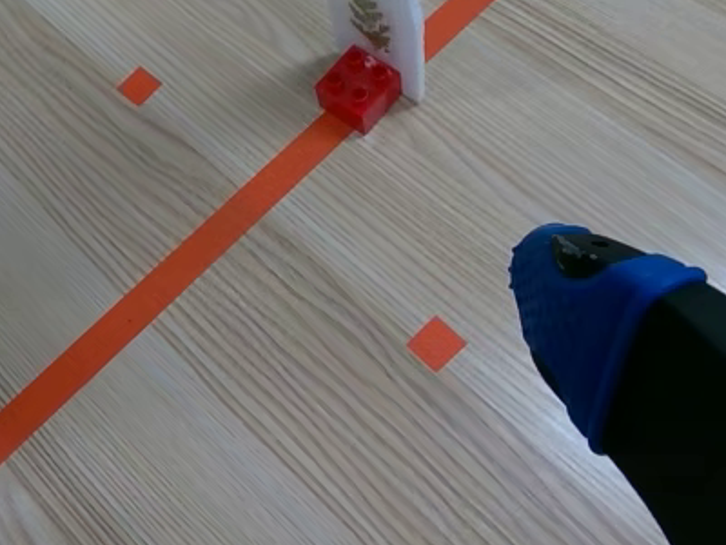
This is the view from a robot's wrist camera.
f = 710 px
**Question:** Find the distance between point (323, 48) and the camera. No need to be exact.
**Answer:** 0.40 m

**Question:** Find the distance between point (440, 509) and the camera. No need to be exact.
**Answer:** 0.31 m

**Question:** Find the distance between point (296, 117) and the camera. No need to be exact.
**Answer:** 0.38 m

**Question:** Find the distance between point (630, 302) and the camera. No need to be exact.
**Answer:** 0.09 m

**Question:** Find the distance between point (222, 257) and the camera. No need to be exact.
**Answer:** 0.35 m

